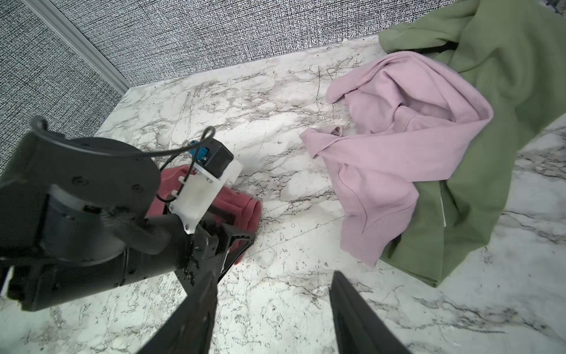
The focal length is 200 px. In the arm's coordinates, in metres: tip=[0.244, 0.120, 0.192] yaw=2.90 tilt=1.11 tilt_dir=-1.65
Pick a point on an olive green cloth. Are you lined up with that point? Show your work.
Olive green cloth: pixel (508, 57)
Where the gripper would land if it went straight down: (320, 305)
Error right in the picture ≈ 0.204 m
Error up in the picture ≈ 0.163 m
Picture right, in the arm's axes = (cos(yaw), sin(yaw)) = (cos(2.90), sin(2.90)) = (-0.971, 0.239)
Picture up, in the arm's axes = (-sin(yaw), cos(yaw)) = (-0.239, -0.971)
Move = error right × picture right + error up × picture up = 0.204 × (-0.971, 0.239) + 0.163 × (-0.239, -0.971) = (-0.237, -0.110) m
Goal = tip + move = (0.244, 0.120) + (-0.237, -0.110) = (0.007, 0.010) m
Distance to move = √((-0.237)² + (-0.110)²) = 0.261 m
Lined up (within 0.02 m)? 0.261 ≥ 0.02, so no
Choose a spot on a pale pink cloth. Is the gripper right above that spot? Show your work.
Pale pink cloth: pixel (419, 113)
Where the gripper would land if it went straight down: (320, 305)
Error right in the picture ≈ 0.142 m
Error up in the picture ≈ 0.159 m
Picture right, in the arm's axes = (cos(yaw), sin(yaw)) = (cos(2.90), sin(2.90)) = (-0.971, 0.239)
Picture up, in the arm's axes = (-sin(yaw), cos(yaw)) = (-0.239, -0.971)
Move = error right × picture right + error up × picture up = 0.142 × (-0.971, 0.239) + 0.159 × (-0.239, -0.971) = (-0.176, -0.120) m
Goal = tip + move = (0.244, 0.120) + (-0.176, -0.120) = (0.068, 0.000) m
Distance to move = √((-0.176)² + (-0.120)²) = 0.213 m
Lined up (within 0.02 m)? 0.213 ≥ 0.02, so no
